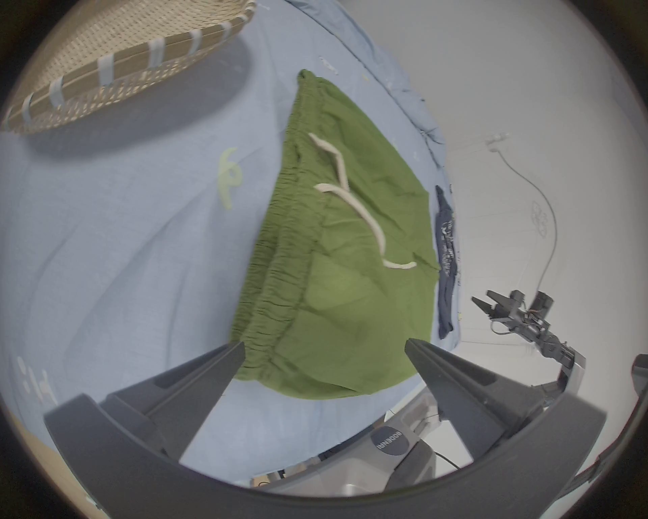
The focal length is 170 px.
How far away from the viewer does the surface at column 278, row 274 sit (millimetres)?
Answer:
117 millimetres
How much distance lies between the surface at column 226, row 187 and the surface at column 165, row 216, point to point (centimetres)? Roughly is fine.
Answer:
5 centimetres
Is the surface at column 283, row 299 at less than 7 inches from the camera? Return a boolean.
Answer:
True
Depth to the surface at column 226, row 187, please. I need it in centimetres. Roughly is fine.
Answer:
12 centimetres
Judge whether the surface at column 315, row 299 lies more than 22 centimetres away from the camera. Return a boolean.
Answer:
False
